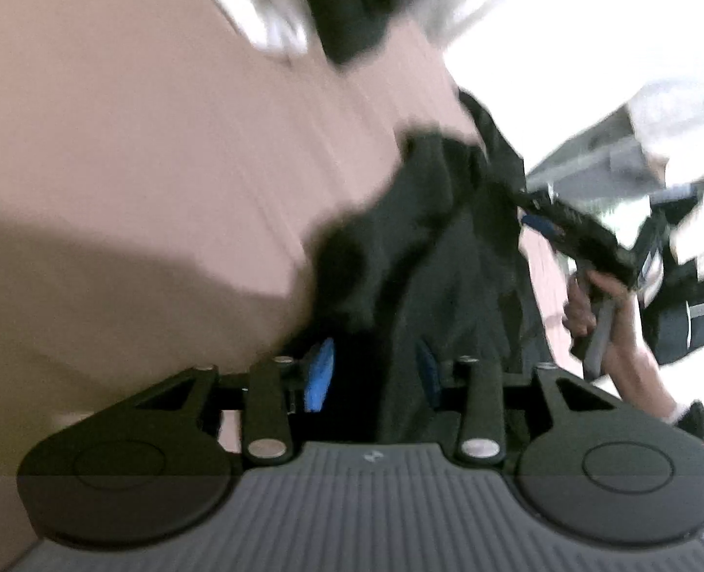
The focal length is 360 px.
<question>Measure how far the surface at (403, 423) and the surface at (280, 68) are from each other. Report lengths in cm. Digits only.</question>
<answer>21.9</answer>
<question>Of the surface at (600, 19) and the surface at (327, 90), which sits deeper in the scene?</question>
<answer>surface at (600, 19)</answer>
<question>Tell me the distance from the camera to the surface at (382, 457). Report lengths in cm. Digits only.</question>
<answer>6.0</answer>
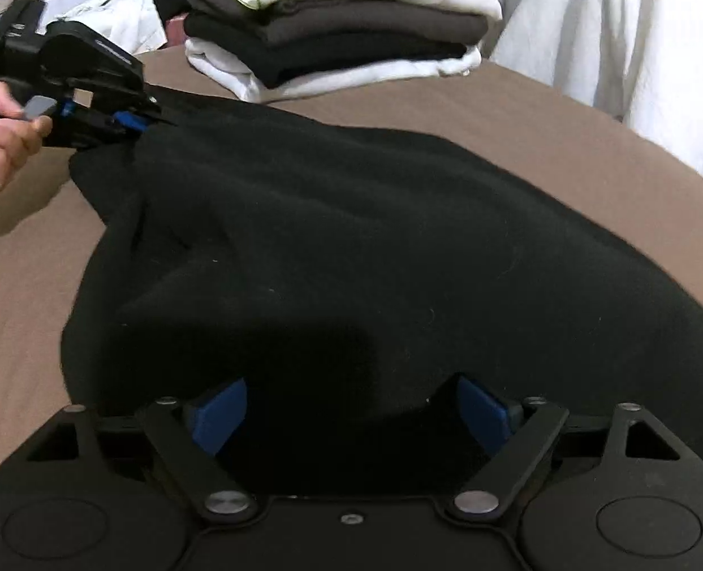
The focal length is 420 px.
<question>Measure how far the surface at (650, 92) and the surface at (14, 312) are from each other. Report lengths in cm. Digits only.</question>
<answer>85.6</answer>
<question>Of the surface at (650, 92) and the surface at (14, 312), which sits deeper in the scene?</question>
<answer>surface at (650, 92)</answer>
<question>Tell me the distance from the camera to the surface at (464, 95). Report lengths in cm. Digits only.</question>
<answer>48.9</answer>
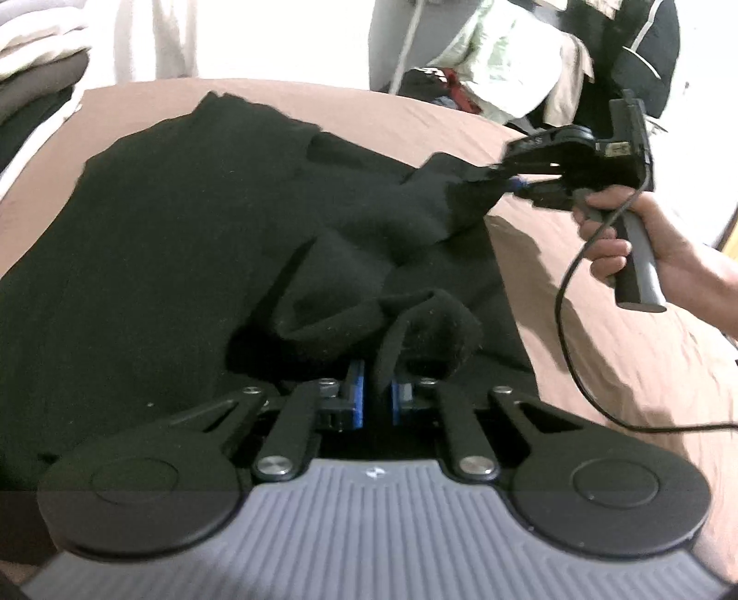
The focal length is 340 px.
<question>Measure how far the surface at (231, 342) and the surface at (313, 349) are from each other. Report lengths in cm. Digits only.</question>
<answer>5.1</answer>
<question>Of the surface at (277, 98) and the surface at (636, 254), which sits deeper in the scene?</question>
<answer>surface at (277, 98)</answer>
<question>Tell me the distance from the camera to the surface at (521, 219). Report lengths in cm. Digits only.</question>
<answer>39.0</answer>
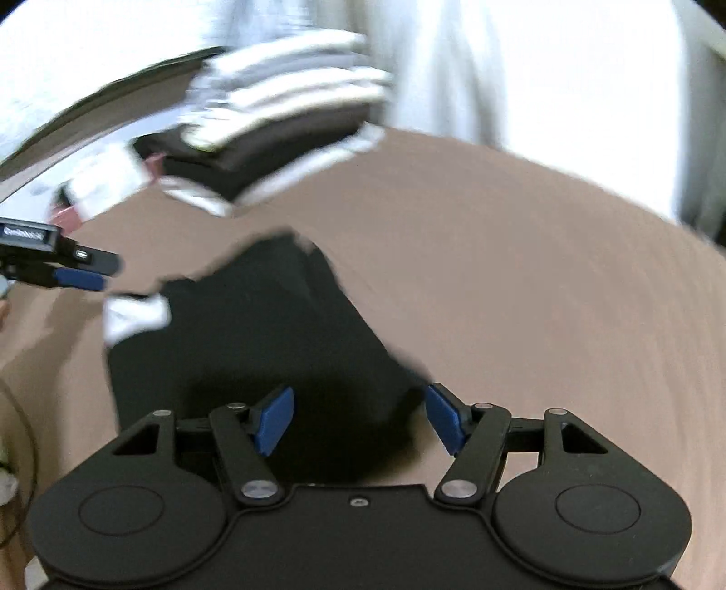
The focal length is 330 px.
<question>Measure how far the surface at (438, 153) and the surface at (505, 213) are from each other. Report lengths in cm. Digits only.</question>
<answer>24.2</answer>
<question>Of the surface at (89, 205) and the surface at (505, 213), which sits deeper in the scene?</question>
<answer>surface at (89, 205)</answer>
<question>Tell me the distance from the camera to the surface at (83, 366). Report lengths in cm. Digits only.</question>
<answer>27.6</answer>
